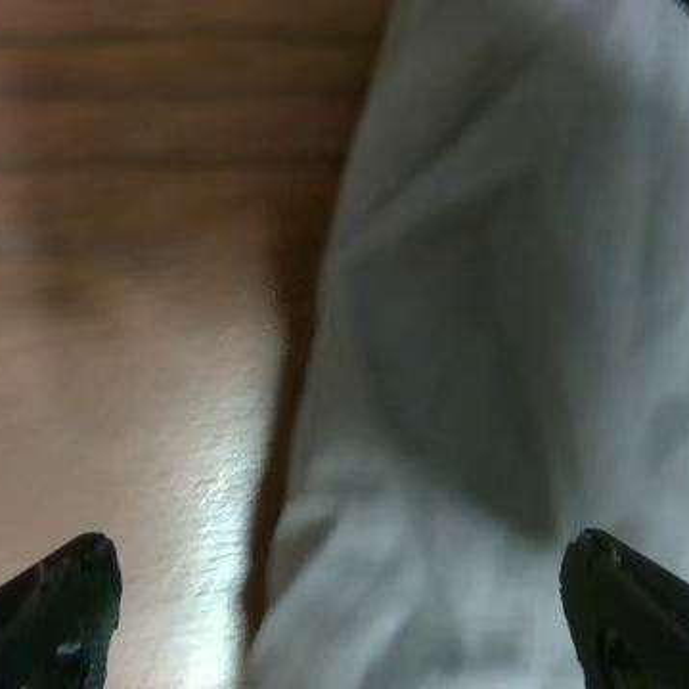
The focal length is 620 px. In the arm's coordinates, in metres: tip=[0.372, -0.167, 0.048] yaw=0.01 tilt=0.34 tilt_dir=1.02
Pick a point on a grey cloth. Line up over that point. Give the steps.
Grey cloth: pixel (634, 345)
Spot straight below the gripper: (295, 444)
Offset right in the picture ≈ 0.087 m
Offset up in the picture ≈ 0.022 m
Picture right, in the arm's axes = (cos(yaw), sin(yaw)) = (cos(0.01), sin(0.01)) = (1.000, 0.010)
Picture up, in the arm's axes = (-sin(yaw), cos(yaw)) = (-0.010, 1.000)
Move = offset right × picture right + offset up × picture up = 0.087 × (1.000, 0.010) + 0.022 × (-0.010, 1.000) = (0.087, 0.023) m
Target = tip + move = (0.372, -0.167) + (0.087, 0.023) = (0.459, -0.144) m
Length of the move = √(0.087² + 0.023²) = 0.090 m
Lined up already (within 0.02 m)? 0.090 ≥ 0.02, so no
